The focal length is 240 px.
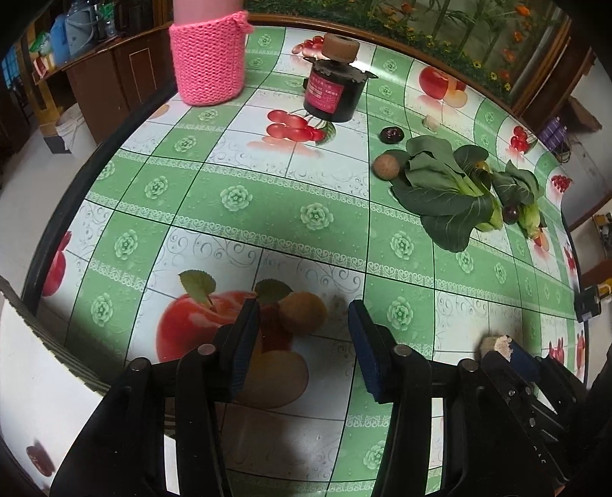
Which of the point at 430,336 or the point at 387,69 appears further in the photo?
the point at 387,69

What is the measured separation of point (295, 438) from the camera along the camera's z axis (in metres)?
0.10

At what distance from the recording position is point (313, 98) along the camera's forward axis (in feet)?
0.67

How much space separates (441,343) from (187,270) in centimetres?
17.6

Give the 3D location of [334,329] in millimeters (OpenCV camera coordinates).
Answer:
(18, 47, 132)

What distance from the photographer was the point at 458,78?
0.23m

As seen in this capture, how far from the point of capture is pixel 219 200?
0.16 metres

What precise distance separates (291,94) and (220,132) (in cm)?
10.9

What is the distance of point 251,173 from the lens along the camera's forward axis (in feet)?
0.56

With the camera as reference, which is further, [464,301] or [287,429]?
[464,301]

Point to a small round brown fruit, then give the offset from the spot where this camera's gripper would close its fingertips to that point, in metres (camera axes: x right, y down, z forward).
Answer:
(302,312), offset (0.000, 0.000, -0.003)

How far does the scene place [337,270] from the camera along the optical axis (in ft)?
0.49

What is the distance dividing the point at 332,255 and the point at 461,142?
296mm

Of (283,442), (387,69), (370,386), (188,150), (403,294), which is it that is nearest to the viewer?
(370,386)

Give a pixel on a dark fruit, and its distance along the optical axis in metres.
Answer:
(390,134), 0.206 metres

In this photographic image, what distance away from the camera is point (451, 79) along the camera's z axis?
23.6 cm

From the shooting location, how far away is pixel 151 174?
0.16 meters

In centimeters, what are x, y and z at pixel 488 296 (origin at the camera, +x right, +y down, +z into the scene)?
(16.5, 4.2, 15.9)

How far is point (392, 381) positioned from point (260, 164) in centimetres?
16.9
